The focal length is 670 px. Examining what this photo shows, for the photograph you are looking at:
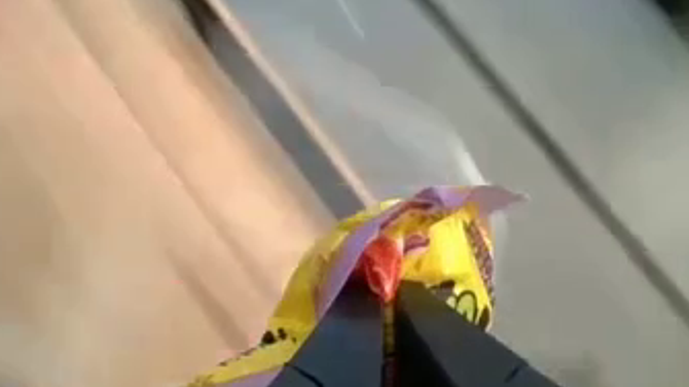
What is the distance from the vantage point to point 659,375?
175.6 cm

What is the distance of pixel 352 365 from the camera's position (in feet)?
0.24

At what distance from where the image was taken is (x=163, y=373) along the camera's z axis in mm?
453

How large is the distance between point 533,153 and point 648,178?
1.426 ft

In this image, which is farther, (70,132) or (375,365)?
(70,132)

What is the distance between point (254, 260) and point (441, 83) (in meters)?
1.52

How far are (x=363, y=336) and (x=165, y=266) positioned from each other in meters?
0.43

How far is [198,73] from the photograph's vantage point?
1.906ft

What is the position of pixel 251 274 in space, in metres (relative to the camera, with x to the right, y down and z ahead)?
(-0.071, 0.062, 0.512)

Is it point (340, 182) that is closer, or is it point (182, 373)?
point (182, 373)

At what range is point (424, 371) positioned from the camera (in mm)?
78

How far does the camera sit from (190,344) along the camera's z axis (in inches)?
18.48

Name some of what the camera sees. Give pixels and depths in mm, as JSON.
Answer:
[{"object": "yellow candy packet", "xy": [422, 260], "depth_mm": 112}]

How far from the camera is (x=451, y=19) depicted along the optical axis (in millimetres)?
2096

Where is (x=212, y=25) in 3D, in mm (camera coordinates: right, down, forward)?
(-119, -152, 600)

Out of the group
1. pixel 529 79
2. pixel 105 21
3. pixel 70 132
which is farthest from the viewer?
pixel 529 79

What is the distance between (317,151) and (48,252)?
233 millimetres

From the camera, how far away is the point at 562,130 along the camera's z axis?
2.05 meters
